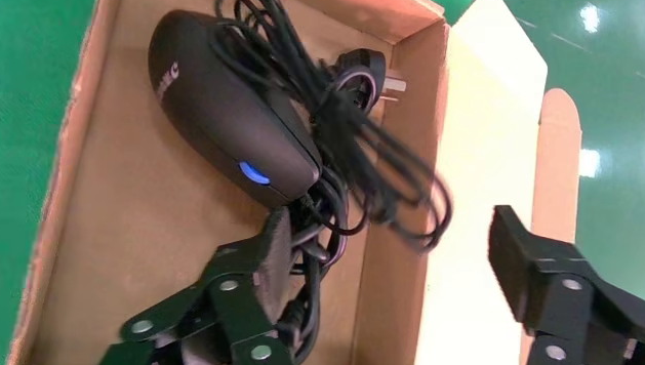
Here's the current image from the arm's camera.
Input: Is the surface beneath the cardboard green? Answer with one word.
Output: Yes
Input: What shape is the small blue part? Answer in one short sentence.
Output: It is a small, elongated oval.
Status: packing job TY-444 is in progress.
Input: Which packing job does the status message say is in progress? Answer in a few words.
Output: Job TY-444
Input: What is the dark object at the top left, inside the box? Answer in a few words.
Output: A black computer mouse
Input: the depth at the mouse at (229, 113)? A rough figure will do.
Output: 8 inches
